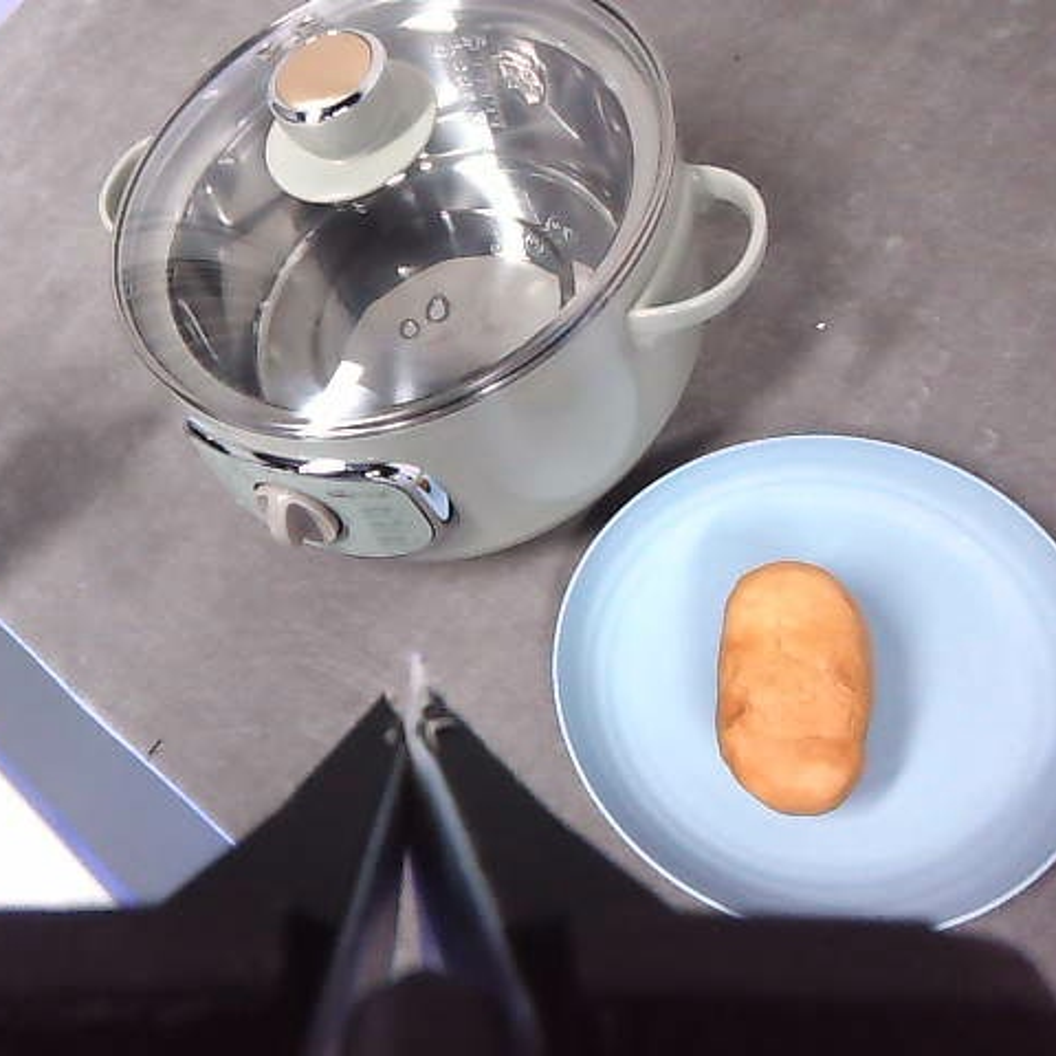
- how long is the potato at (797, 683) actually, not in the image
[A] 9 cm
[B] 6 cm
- [A] 9 cm
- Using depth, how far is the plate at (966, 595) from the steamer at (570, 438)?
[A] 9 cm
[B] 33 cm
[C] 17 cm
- [C] 17 cm
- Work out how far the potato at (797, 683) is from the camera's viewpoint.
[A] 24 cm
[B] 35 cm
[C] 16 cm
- [B] 35 cm
